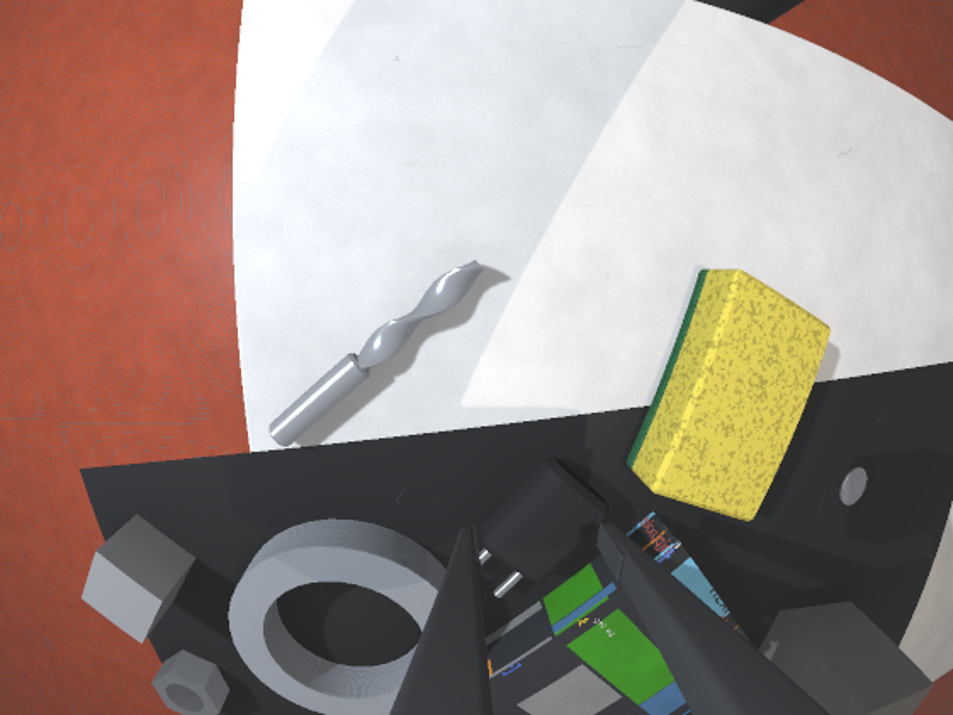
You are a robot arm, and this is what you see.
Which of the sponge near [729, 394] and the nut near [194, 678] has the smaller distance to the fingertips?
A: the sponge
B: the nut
A
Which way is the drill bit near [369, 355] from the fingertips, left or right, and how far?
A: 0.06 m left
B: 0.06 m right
A
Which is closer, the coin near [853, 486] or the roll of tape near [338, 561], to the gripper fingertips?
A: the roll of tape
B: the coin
A
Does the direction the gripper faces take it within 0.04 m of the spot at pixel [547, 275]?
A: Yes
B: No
B
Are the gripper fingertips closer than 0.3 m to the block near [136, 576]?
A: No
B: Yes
B
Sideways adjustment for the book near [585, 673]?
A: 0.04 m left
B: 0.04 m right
B
